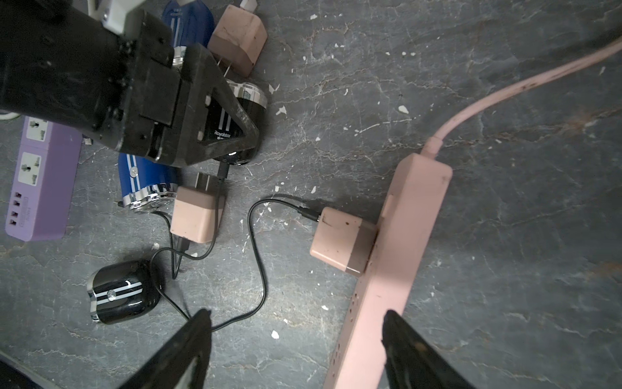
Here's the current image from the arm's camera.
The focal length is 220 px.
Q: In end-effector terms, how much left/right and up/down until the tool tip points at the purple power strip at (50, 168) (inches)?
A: left: 11 inches / up: 0 inches
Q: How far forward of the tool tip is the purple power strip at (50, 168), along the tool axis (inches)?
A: 7 inches
